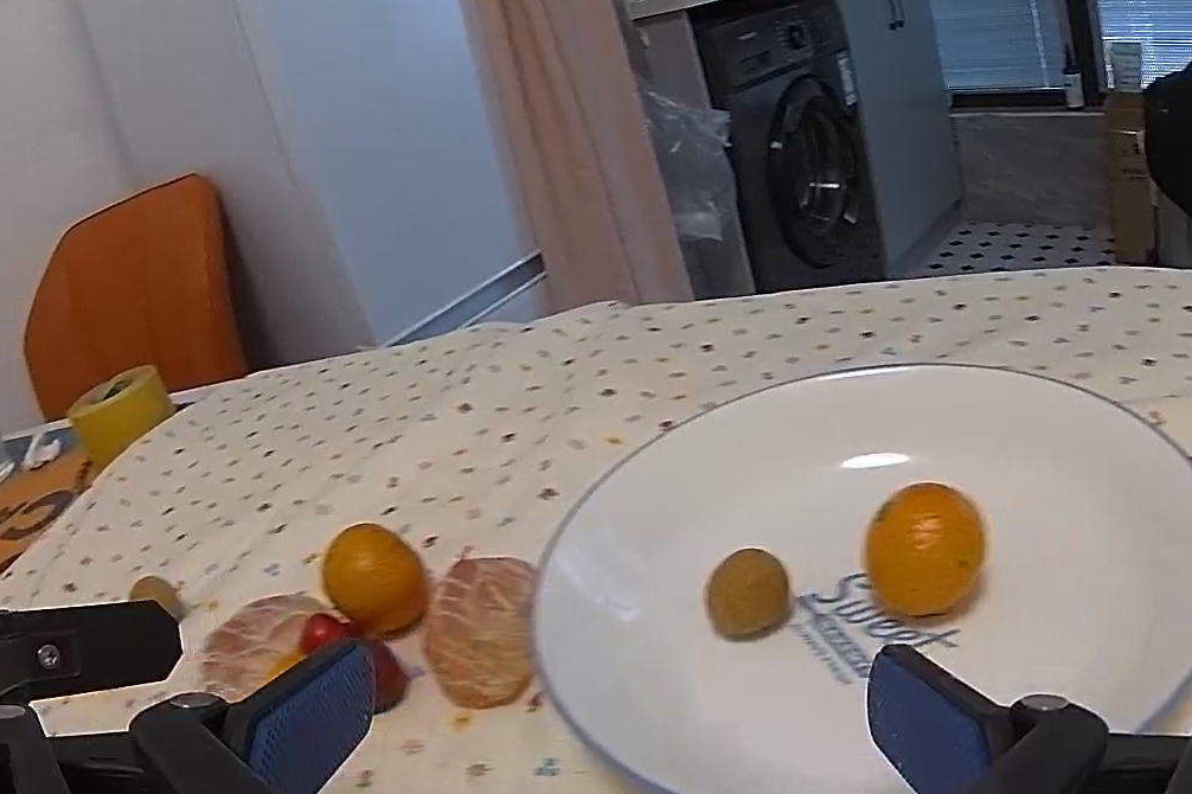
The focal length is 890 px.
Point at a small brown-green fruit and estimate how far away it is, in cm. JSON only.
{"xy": [748, 590], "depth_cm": 26.4}
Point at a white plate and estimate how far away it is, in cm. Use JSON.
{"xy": [1043, 430], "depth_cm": 28.4}
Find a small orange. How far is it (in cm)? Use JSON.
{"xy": [924, 549], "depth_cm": 24.4}
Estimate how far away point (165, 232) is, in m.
1.116
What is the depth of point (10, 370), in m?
1.174
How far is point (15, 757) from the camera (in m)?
0.069
